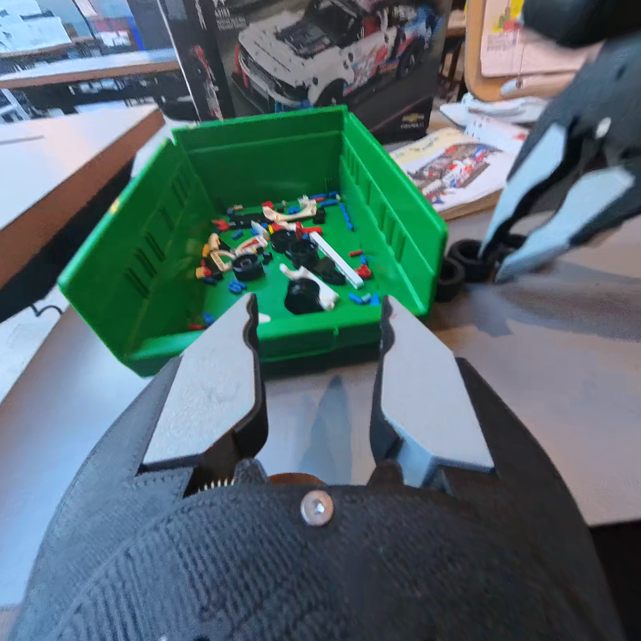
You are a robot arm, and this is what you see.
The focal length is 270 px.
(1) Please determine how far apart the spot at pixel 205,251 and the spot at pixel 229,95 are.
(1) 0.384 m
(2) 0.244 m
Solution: 1
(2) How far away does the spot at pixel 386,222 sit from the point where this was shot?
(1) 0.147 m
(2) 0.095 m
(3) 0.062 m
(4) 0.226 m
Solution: 4
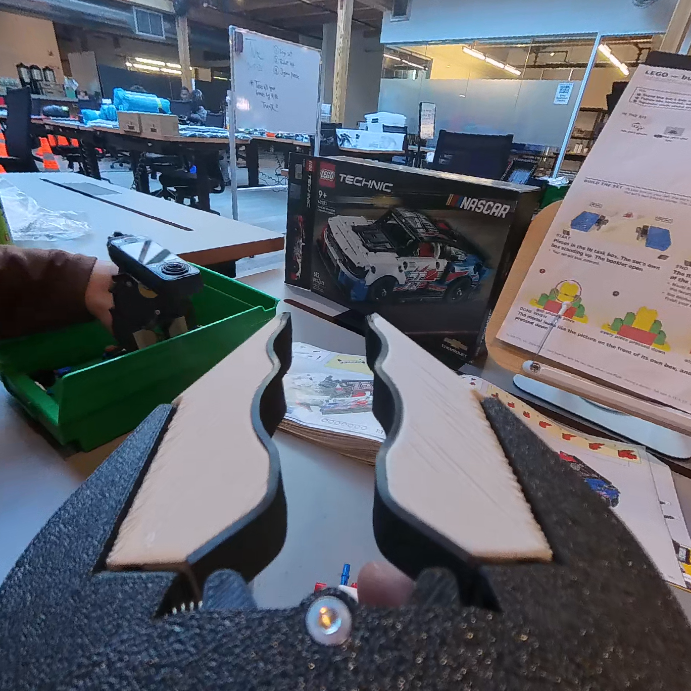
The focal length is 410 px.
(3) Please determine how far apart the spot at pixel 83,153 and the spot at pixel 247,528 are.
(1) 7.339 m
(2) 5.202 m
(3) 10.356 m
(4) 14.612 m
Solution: 2
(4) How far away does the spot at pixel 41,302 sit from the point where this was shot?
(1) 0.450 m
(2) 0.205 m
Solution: 1
